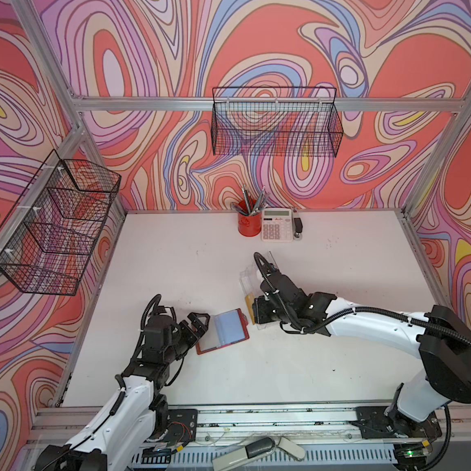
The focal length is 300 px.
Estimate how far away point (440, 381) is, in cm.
46.2
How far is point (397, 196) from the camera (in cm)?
125.3
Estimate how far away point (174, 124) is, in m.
1.00
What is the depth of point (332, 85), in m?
0.93
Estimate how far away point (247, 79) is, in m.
0.90
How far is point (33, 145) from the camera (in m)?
0.78
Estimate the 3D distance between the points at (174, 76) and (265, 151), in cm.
38.5
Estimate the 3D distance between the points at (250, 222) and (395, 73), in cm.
64.7
